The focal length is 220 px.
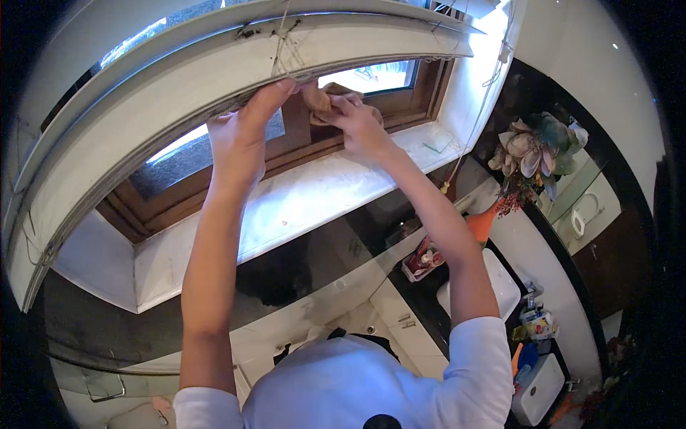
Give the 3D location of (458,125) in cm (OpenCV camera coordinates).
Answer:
(28.9, -20.4, 43.6)

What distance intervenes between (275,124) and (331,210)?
155mm

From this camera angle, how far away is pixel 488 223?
87.2 cm

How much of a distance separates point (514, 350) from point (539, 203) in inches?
50.24

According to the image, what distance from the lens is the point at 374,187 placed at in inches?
13.86

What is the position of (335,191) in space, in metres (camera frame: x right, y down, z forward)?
(-0.002, -0.031, 0.346)

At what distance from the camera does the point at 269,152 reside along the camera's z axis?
33.7 cm

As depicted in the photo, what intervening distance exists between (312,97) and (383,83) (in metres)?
0.629

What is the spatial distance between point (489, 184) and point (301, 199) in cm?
107.1

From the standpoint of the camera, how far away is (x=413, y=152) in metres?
0.414

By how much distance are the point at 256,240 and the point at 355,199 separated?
0.161 metres

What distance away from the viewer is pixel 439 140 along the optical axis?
1.445ft

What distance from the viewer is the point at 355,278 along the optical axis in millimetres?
1722

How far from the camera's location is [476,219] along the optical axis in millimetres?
900

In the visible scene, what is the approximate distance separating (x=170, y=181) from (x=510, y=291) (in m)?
1.356

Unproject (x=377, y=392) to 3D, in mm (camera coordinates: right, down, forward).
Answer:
(45, 205, 181)

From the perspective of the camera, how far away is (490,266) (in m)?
0.915

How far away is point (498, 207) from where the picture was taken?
570 millimetres
